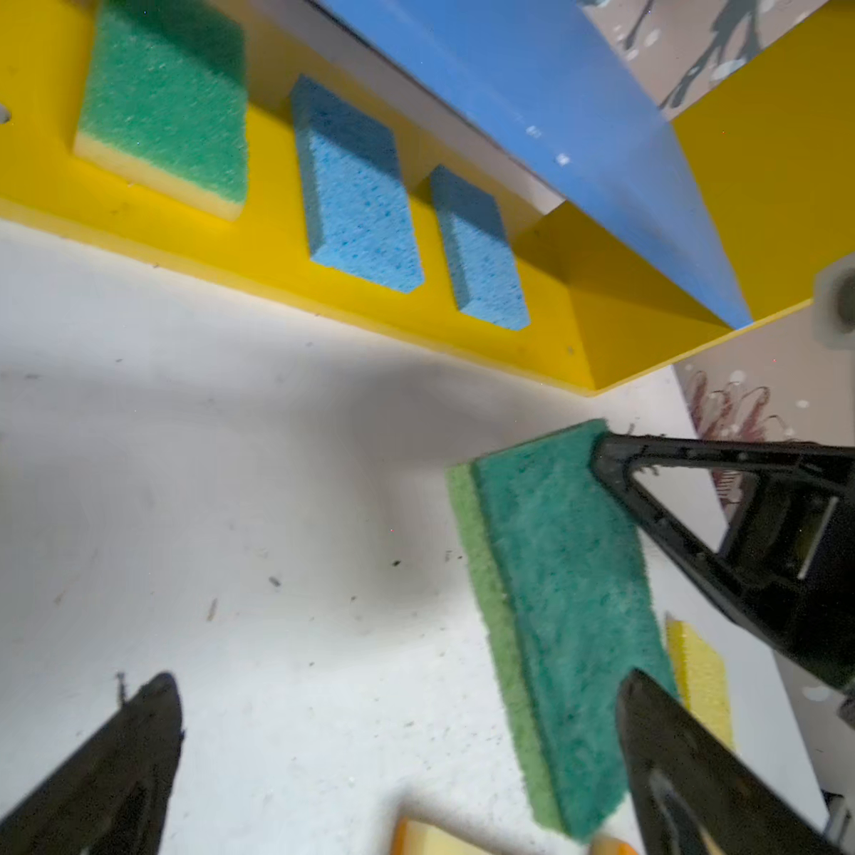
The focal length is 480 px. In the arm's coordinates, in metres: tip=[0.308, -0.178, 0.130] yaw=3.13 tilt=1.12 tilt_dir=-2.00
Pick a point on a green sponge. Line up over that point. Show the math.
Green sponge: pixel (166, 105)
Where the gripper would land: (178, 700)
Error right in the picture ≈ -0.065 m
Error up in the picture ≈ 0.218 m
Picture right, in the arm's axes = (cos(yaw), sin(yaw)) = (cos(3.13), sin(3.13)) = (-1.000, 0.012)
Picture up, in the arm's axes = (-sin(yaw), cos(yaw)) = (-0.012, -1.000)
Move = error right × picture right + error up × picture up = -0.065 × (-1.000, 0.012) + 0.218 × (-0.012, -1.000) = (0.062, -0.219) m
New position = tip + move = (0.308, -0.178) + (0.062, -0.219) = (0.370, -0.397) m
Distance to move = √(0.062² + (-0.219)²) = 0.228 m
Lined up before the move (within 0.02 m)? 0.228 ≥ 0.02, so no
